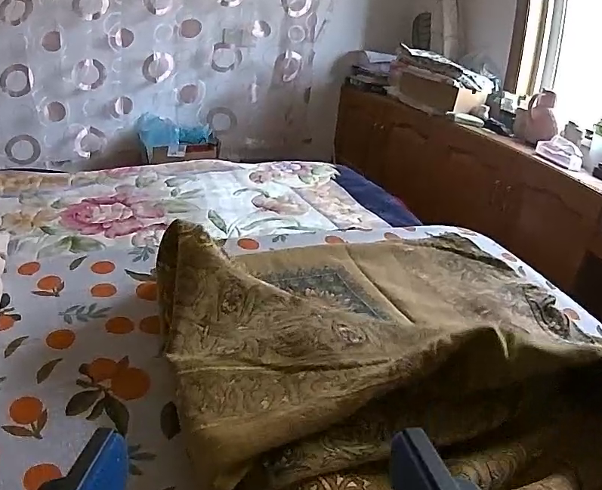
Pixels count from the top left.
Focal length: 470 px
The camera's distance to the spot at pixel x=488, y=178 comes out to 1.61 m.
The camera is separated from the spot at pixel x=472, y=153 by 1.66 m.
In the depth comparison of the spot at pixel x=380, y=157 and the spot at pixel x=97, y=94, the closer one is the spot at pixel x=97, y=94.
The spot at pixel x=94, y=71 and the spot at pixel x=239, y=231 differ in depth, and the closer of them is the spot at pixel x=239, y=231.
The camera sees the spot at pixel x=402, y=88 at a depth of 1.97 m.
